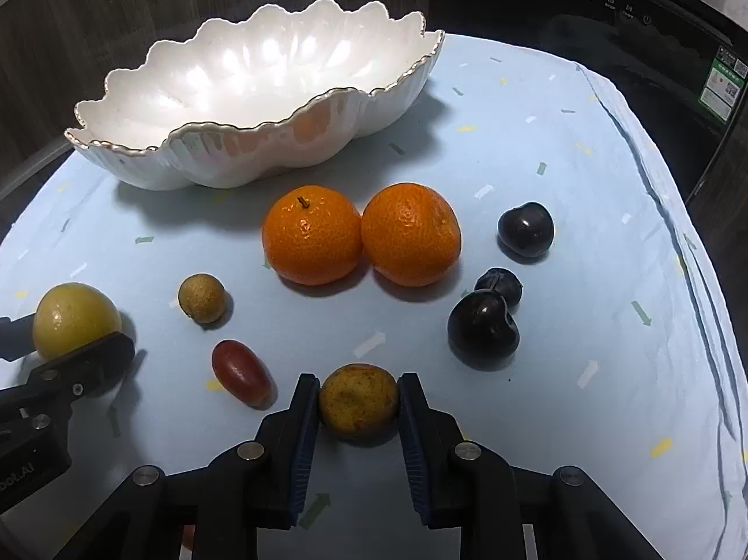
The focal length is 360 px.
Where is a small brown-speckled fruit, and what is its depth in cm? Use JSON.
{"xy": [357, 399], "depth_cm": 10.5}
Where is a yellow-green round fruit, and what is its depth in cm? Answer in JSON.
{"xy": [75, 316], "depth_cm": 11.7}
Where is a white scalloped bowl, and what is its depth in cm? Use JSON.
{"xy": [232, 105], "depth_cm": 26.7}
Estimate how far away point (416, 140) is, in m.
0.23
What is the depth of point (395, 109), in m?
0.18
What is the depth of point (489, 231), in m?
0.17
